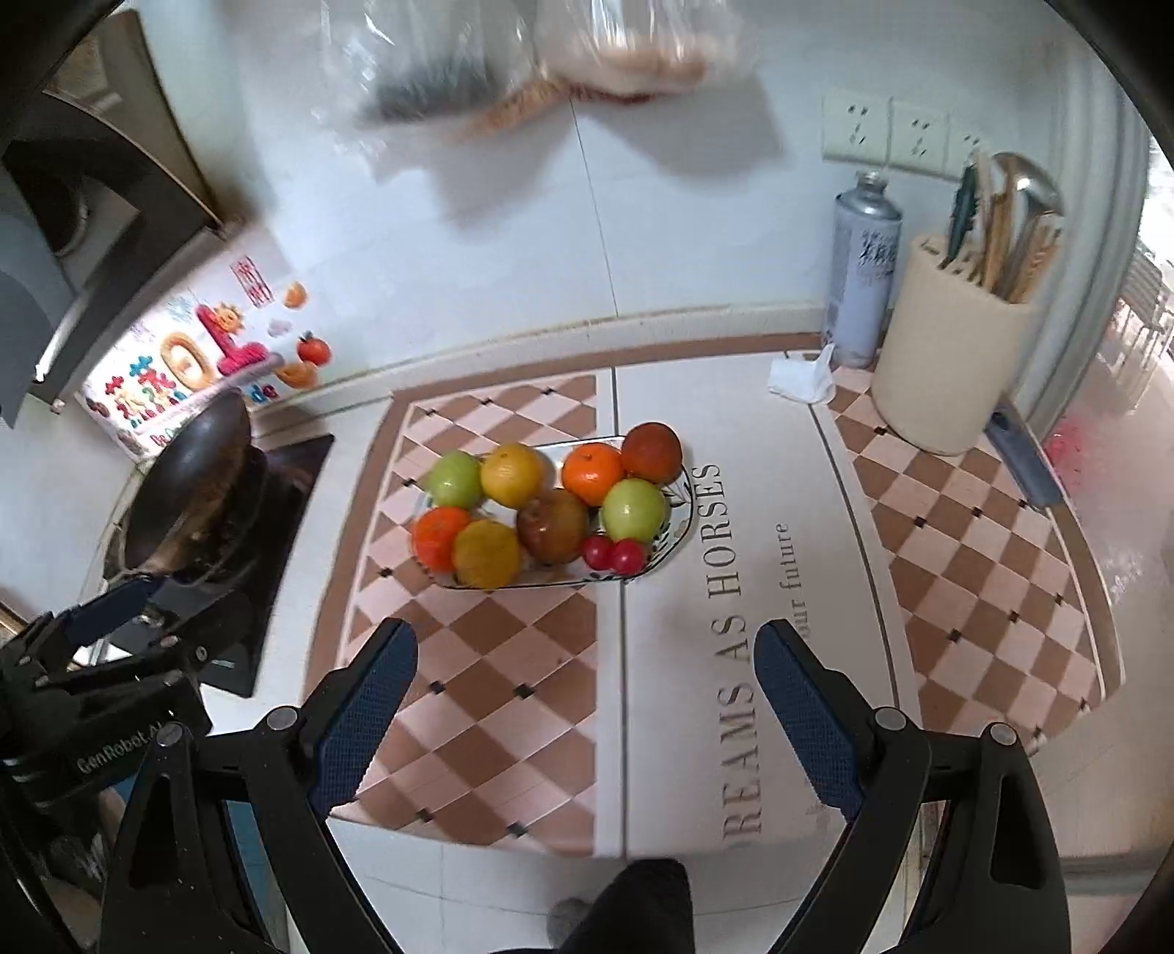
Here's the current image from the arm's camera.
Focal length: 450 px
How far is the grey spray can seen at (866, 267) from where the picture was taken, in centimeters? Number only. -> 36.9
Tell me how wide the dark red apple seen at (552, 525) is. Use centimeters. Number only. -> 6.1
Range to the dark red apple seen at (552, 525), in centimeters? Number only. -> 36.6
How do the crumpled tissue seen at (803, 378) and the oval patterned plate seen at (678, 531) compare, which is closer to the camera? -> oval patterned plate
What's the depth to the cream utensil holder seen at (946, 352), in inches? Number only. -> 12.0
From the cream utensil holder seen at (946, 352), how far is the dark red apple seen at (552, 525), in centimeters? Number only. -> 39.9
